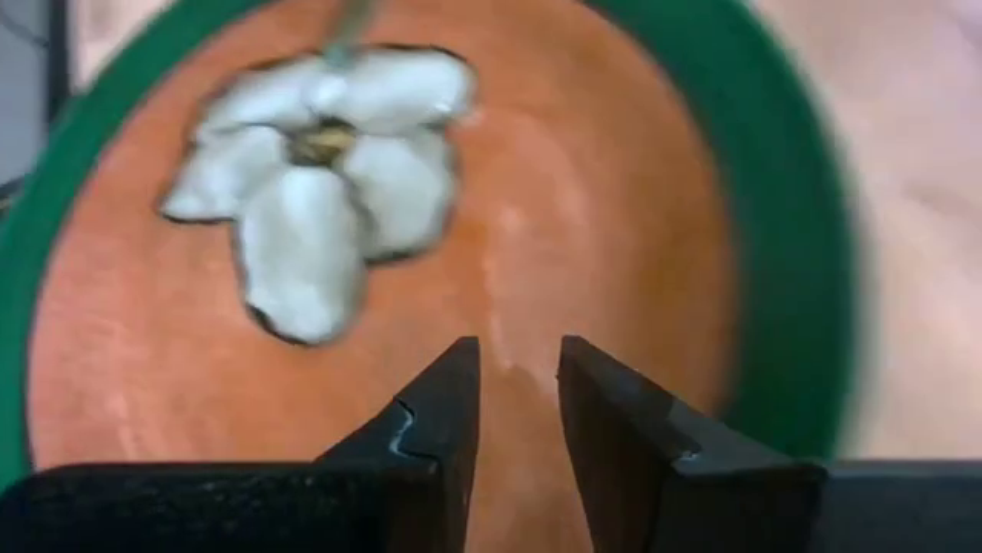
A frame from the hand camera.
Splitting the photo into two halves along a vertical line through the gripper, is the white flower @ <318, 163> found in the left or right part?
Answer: left
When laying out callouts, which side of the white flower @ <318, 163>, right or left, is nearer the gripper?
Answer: right
